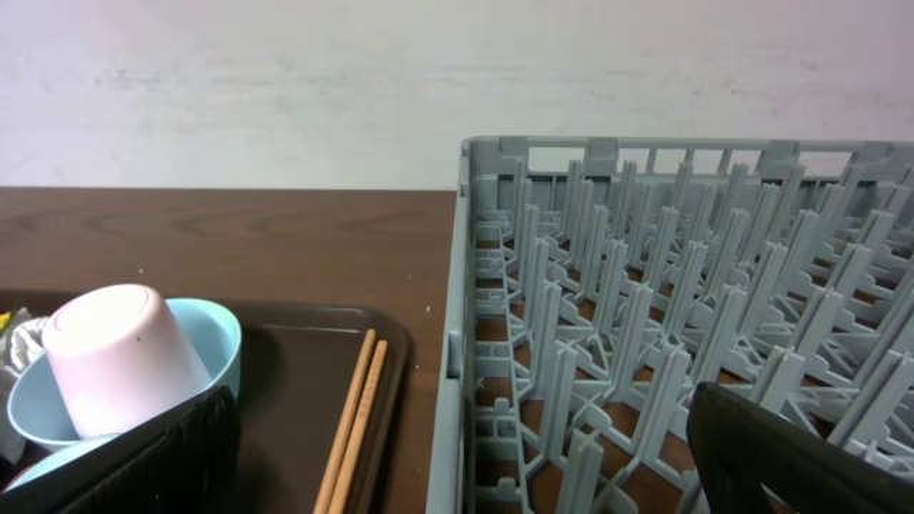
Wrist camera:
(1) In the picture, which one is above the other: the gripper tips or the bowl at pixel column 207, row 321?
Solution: the bowl at pixel column 207, row 321
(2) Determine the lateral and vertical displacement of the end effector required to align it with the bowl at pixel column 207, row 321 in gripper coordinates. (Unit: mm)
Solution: left: 167; down: 100
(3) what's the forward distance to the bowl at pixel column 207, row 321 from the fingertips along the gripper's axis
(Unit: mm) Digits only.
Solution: 192
